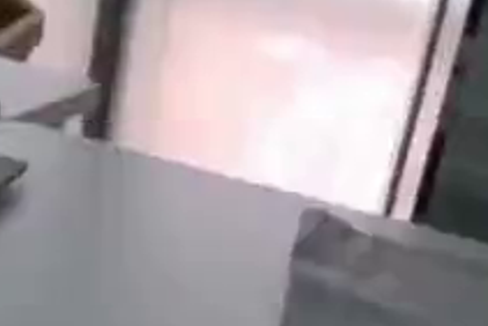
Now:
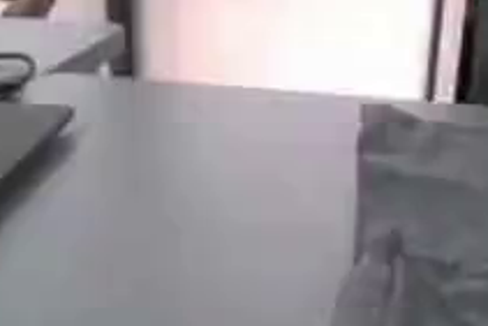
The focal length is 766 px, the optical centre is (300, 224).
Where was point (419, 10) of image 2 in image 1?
[395, 114]
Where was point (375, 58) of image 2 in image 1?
[344, 158]
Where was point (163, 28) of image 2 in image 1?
[143, 91]
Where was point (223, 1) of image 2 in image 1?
[207, 69]
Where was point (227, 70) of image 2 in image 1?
[199, 136]
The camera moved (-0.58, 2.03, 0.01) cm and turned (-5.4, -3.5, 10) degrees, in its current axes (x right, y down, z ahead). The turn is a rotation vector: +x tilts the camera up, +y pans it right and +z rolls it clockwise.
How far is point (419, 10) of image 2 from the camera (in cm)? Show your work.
Same point in image 1: (395, 114)
Lens distortion: small
Without the rotation = (395, 114) rotated by (5.4, 3.5, -10) degrees = (417, 19)
Parallax in y = 19 - 10 = 9 px, too small to triangulate
Estimated depth ~ 160.1 cm
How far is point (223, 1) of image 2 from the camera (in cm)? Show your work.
Same point in image 1: (207, 69)
Lens distortion: small
Without the rotation = (207, 69) rotated by (5.4, 3.5, -10) degrees = (220, 9)
Parallax in y = 9 - 1 = 8 px, too small to triangulate
Estimated depth ~ 168.2 cm
